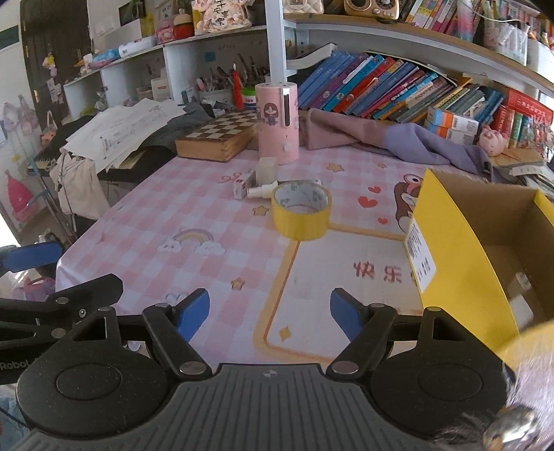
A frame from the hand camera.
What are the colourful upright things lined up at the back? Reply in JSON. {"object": "books"}
Which has the larger depth value, the point at (x=261, y=191) or point (x=368, y=278)? The point at (x=261, y=191).
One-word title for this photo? Tabletop
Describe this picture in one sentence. A black gripper reaches over a light table with small objects on it, surrounded by shelves, books and a yellow box.
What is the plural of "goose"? The plural of "goose" is "geese".
How far is point (x=142, y=31) from where the picture was taken? Approximately 80.7 centimeters.
Using depth, how far is point (x=142, y=31) from the point at (x=261, y=191)? Approximately 108.0 centimeters.
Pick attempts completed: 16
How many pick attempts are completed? 16 pick attempts are completed.
